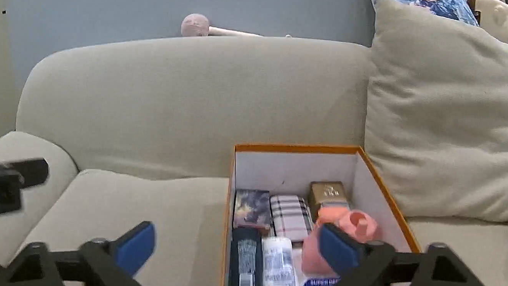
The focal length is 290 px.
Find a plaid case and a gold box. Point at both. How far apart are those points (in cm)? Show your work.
Plaid case: at (290, 215), depth ~ 45.8 cm
Gold box: at (326, 193), depth ~ 46.5 cm
Difference in the image plane ~ 7.3 cm
Depth difference = 46.5 - 45.8 = 0.7 cm
Straight-line distance = sqrt(difference in the image plane**2 + depth difference**2) = sqrt(7.3**2 + 0.7**2) = 7.3 cm
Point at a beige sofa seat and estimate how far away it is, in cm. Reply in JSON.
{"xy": [151, 206], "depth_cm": 52.5}
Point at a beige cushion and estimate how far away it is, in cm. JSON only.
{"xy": [447, 128], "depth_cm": 41.9}
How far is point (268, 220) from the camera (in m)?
0.451
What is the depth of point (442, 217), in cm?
44.1
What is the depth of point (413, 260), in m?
0.072
